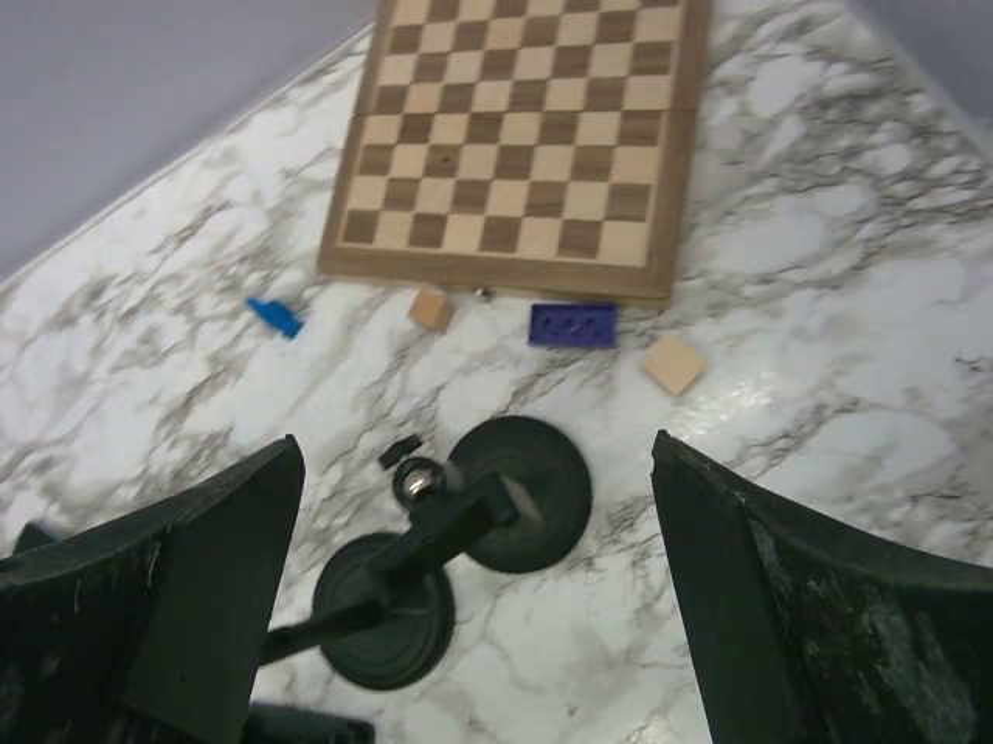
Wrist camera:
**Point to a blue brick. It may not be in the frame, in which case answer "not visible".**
(571, 323)

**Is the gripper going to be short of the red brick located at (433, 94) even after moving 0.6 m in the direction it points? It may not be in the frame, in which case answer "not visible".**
not visible

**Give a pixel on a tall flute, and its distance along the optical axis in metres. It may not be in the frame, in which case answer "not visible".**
not visible

